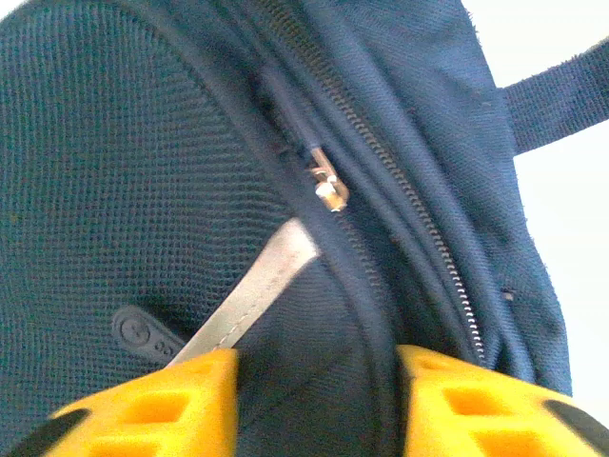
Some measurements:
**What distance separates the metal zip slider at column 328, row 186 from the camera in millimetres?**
84 millimeters

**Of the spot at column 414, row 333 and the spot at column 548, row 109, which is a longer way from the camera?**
The spot at column 548, row 109

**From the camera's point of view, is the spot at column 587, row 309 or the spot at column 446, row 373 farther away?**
The spot at column 587, row 309

